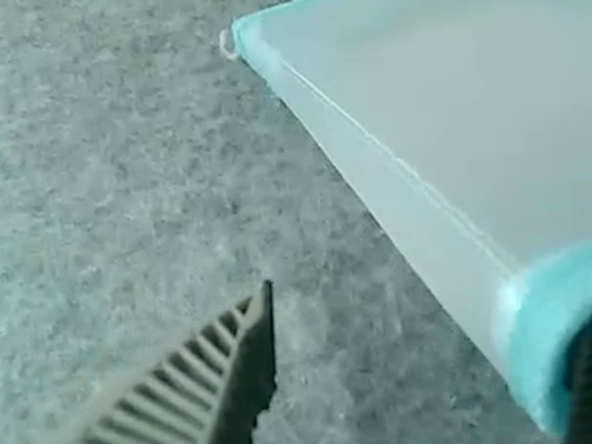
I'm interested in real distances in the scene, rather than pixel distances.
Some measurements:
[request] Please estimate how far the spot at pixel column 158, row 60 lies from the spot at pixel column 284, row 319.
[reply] 12.7 cm.
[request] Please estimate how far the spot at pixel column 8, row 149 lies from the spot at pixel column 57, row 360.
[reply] 9.4 cm.
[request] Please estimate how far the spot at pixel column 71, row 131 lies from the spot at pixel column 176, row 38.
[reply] 5.7 cm.
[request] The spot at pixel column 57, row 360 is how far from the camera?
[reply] 24.4 cm.
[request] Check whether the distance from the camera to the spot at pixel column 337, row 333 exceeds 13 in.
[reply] No.
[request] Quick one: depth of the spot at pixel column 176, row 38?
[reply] 29.8 cm.
